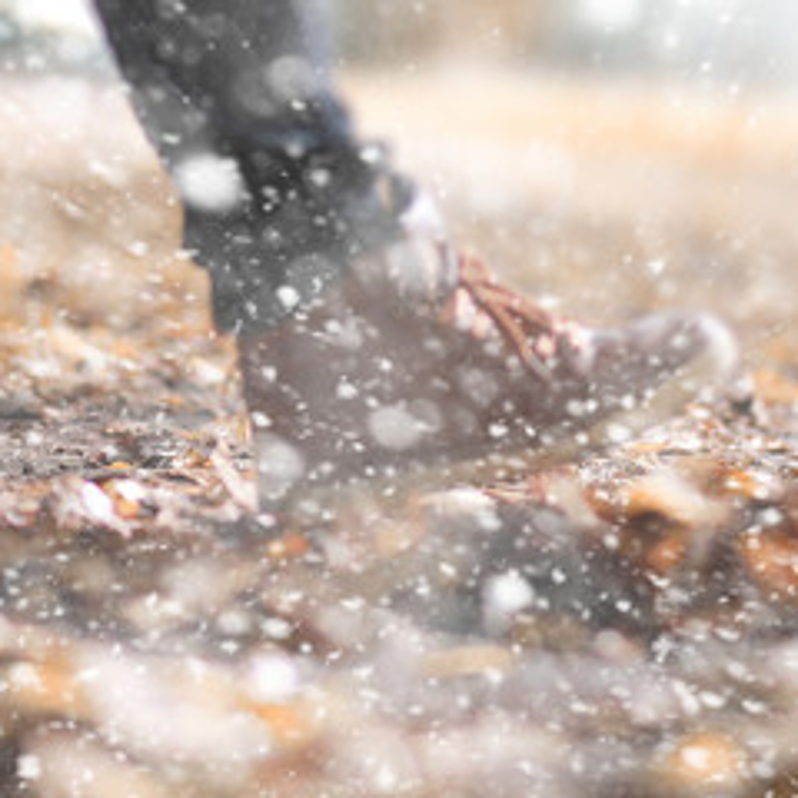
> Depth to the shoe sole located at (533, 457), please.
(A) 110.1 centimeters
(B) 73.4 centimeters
(B) 73.4 centimeters
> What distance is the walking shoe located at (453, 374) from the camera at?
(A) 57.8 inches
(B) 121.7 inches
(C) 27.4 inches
(C) 27.4 inches
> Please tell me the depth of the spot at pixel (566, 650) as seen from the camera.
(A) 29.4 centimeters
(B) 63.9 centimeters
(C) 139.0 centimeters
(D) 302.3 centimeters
(B) 63.9 centimeters
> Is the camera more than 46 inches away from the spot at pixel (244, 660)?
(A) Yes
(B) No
(B) No
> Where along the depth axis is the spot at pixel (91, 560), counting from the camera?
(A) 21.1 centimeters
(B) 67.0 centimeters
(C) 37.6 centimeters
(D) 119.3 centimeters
(B) 67.0 centimeters
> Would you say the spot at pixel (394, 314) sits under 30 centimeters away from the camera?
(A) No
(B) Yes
(A) No
